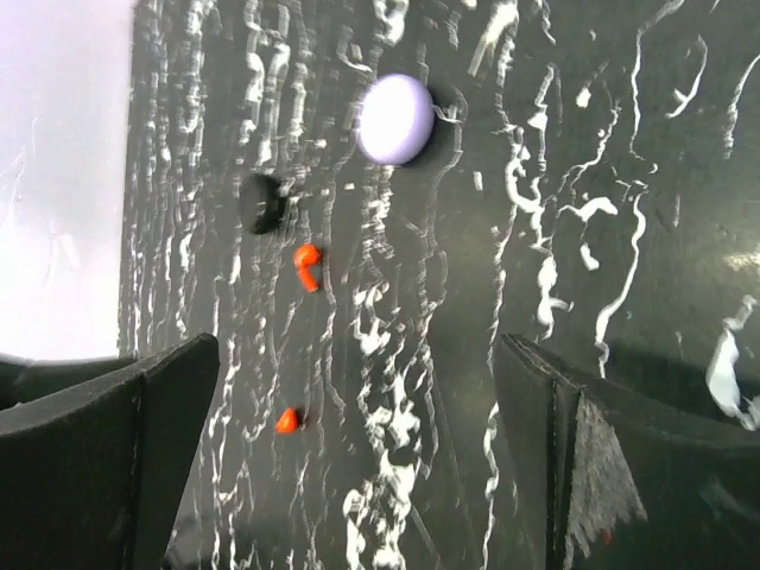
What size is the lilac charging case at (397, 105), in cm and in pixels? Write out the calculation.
Real size ≈ 4.8 cm
Edges: (394, 163), (399, 73)
Size in pixels = √((399 − 394)² + (163 − 73)²) = 90 px
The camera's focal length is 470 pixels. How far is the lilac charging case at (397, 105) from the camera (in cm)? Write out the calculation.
Distance from the camera = focal length × real size / size in pixels = 470 × 4.8 / 90 = 25.1 cm
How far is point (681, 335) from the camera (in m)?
0.170
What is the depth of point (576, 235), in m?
0.200
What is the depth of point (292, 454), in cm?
35.5
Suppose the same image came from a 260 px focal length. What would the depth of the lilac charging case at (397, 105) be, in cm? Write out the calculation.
Distance from the camera = focal length × real size / size in pixels = 260 × 4.8 / 90 = 13.9 cm
